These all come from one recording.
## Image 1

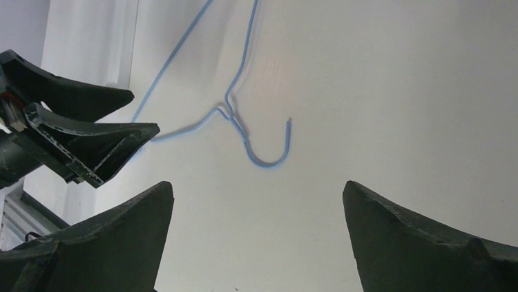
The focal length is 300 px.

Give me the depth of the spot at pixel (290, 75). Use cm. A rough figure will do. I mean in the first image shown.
~32 centimetres.
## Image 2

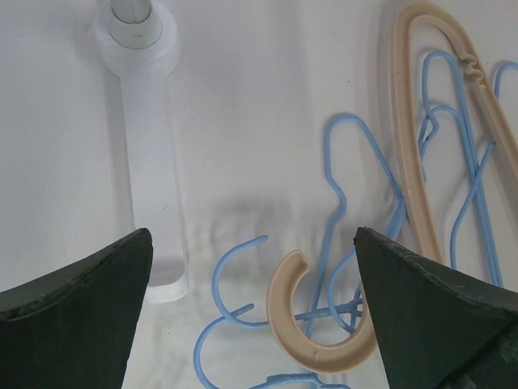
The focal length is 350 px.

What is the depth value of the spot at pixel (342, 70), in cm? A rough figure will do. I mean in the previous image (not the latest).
~29 centimetres.
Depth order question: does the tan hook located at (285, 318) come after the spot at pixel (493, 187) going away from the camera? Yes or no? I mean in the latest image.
No.
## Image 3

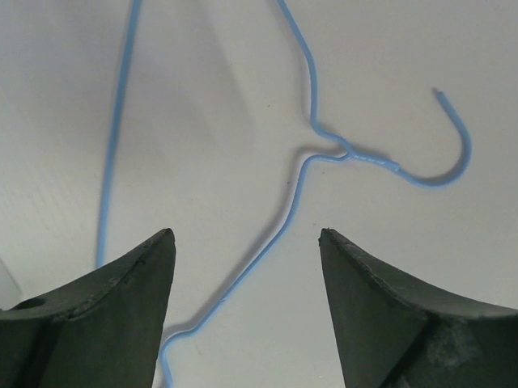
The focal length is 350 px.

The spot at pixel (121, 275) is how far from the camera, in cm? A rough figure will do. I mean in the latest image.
~9 centimetres.
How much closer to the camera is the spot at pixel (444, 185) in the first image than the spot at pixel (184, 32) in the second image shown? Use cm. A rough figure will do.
4 centimetres.
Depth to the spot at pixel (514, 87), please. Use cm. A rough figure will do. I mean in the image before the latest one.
~30 centimetres.
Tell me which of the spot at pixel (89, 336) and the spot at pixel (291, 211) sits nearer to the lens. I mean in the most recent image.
The spot at pixel (89, 336).
